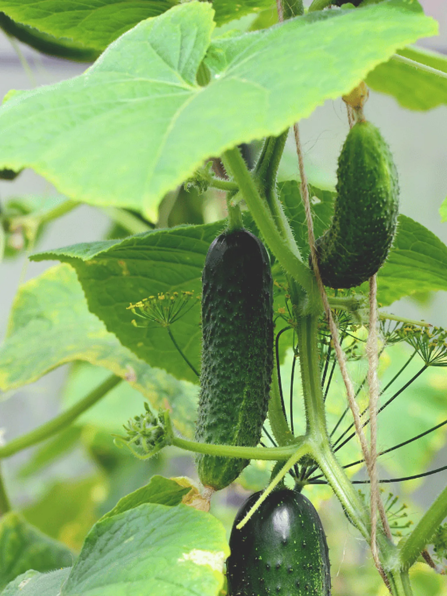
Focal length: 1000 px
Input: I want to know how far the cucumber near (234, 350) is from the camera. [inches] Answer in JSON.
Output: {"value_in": 17.9}
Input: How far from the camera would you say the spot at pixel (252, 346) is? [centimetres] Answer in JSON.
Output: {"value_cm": 45.5}
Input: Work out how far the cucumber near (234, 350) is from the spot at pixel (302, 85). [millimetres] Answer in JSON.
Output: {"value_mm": 146}
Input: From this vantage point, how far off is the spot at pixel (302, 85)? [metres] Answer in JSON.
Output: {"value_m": 0.348}
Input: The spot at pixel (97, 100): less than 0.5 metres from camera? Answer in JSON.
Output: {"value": true}
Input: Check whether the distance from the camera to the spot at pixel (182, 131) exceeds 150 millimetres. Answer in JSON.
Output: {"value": true}
